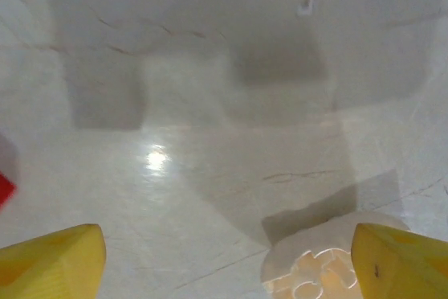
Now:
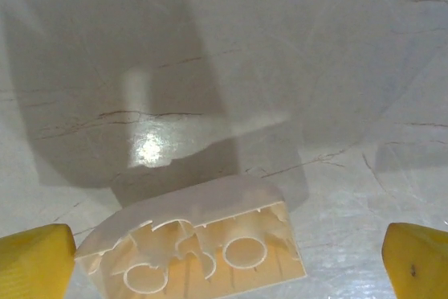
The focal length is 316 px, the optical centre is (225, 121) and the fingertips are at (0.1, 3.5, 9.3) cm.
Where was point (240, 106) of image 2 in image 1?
[362, 163]
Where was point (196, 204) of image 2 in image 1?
[340, 236]
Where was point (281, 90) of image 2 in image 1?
[390, 150]
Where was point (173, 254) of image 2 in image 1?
[321, 272]
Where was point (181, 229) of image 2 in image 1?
[330, 254]
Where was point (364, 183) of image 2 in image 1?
[445, 206]
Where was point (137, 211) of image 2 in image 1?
[294, 244]
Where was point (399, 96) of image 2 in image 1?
out of view
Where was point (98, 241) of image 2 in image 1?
[274, 269]
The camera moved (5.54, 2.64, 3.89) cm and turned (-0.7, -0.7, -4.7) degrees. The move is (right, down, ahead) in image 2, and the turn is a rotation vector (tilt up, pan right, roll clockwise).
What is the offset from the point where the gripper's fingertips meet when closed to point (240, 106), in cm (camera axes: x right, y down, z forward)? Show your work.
Same point in image 1: (362, 163)
Lens distortion: small
With the camera's turn undone = (362, 163) rotated by (0.7, 0.7, 4.7) degrees = (363, 171)
Shift in x = 363 - 240 = 123 px
Pixels from centre = 363 - 225 = 138 px
Depth = (focal length · move right - pixels from centre · move ahead) / shift = (316 · 5.54 - 138 · 3.89) / 123 = (1750.64 - 536.82) / 123 = 1213.82 / 123 = 9.9 cm
Right of the camera = (x - centre x) · depth / focal length = (240 - 225) · 9.9 / 316 = 0.5 cm
Down from the camera = (y - centre y) · depth / focal length = (106 - 121) · 9.9 / 316 = -0.5 cm
From the fingertips = (right, down, depth) - fingertips = (0.5, -0.5, 9.9) - (0.1, 3.5, 9.3) = (0.4, -4.0, 0.6) cm
Would the fingertips close on that exact spot? no
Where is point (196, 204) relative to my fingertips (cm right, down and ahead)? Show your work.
Same point in image 1: (340, 236)
Lens distortion: small
With the camera's turn undone = (340, 236) rotated by (0.7, 0.7, 4.7) degrees = (334, 241)
Shift in x = 334 - 196 = 138 px
Pixels from centre = 334 - 225 = 109 px
Depth = (focal length · move right - pixels from centre · move ahead) / shift = (316 · 5.54 - 109 · 3.89) / 138 = (1750.64 - 424.01) / 138 = 1326.63 / 138 = 9.6 cm
Right of the camera = (x - centre x) · depth / focal length = (196 - 225) · 9.6 / 316 = -0.9 cm
Down from the camera = (y - centre y) · depth / focal length = (204 - 121) · 9.6 / 316 = 2.5 cm
From the fingertips = (right, down, depth) - fingertips = (-0.9, 2.5, 9.6) - (0.1, 3.5, 9.3) = (-1.0, -1.0, 0.3) cm
Would the fingertips close on that exact spot? maybe
